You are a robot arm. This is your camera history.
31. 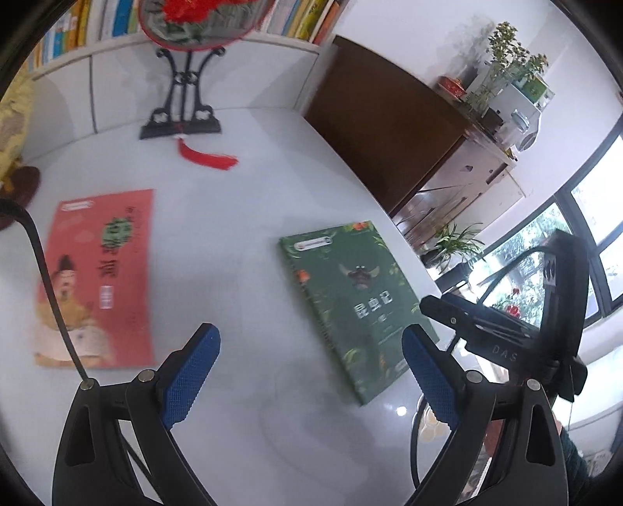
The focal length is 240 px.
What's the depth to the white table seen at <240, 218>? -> About 30 cm.
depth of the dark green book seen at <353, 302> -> The depth is 28 cm.
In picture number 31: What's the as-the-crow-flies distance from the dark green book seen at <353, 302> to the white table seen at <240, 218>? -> About 18 cm.
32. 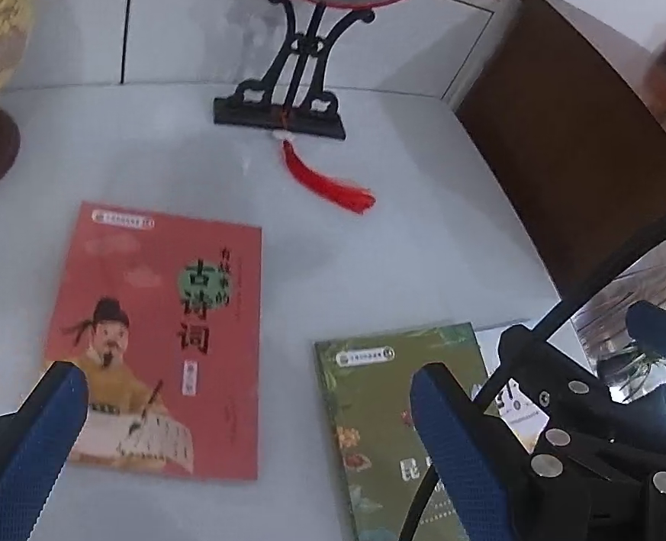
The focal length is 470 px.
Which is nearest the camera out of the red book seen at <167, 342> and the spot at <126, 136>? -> That's the red book seen at <167, 342>.
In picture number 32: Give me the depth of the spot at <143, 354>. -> It's 33 cm away.
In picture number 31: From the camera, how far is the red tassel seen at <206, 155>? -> The red tassel seen at <206, 155> sits about 33 cm away.
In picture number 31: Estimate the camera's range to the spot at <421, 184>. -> Estimated at 39 cm.
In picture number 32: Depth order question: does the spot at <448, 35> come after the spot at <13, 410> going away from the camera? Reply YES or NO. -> YES
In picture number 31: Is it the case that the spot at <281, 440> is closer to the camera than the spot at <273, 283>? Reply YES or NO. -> YES
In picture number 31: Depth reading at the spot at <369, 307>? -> The depth is 29 cm.
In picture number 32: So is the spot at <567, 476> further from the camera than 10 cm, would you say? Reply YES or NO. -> NO
